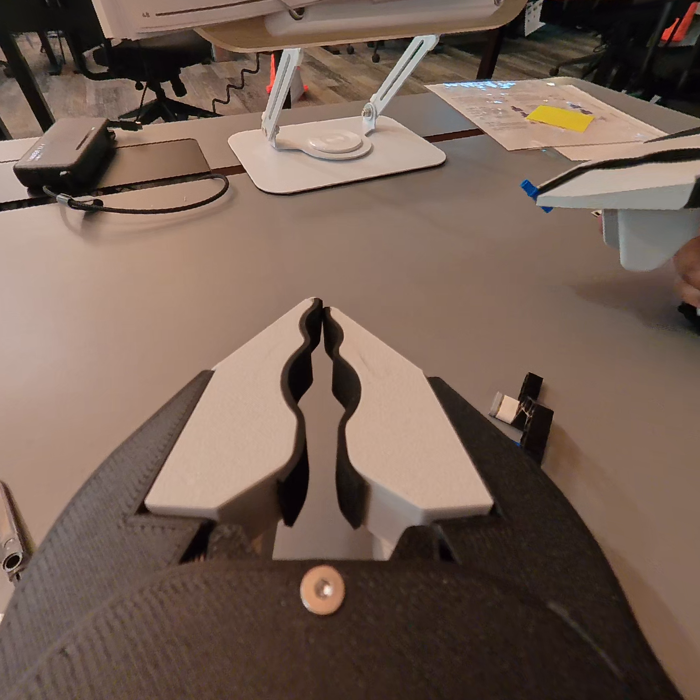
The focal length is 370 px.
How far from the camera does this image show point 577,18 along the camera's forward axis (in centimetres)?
190.8

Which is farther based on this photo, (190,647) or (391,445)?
(391,445)

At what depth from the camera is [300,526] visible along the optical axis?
16.6 cm

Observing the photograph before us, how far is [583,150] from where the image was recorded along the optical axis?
460 millimetres

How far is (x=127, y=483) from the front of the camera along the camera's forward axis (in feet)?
0.22

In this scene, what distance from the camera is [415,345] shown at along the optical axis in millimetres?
241

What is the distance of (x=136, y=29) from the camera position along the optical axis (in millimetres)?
211

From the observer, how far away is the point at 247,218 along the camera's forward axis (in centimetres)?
32.6

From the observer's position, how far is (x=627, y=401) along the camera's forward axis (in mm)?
224

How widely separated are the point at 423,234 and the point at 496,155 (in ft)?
0.67

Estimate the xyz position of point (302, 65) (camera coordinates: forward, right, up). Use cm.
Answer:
(323.5, -44.0, 258.2)

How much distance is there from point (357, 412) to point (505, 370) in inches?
6.90

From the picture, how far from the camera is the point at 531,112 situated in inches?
21.53

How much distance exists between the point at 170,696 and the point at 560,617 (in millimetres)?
51

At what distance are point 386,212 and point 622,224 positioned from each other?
190 mm

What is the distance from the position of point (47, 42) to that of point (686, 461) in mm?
4641

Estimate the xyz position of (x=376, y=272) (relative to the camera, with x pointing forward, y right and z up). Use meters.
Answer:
(0.288, 0.019, 0.062)

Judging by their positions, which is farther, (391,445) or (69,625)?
(391,445)

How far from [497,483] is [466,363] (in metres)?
0.17

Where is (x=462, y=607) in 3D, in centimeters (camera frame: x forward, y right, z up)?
(5.1, 1.5, -3.4)
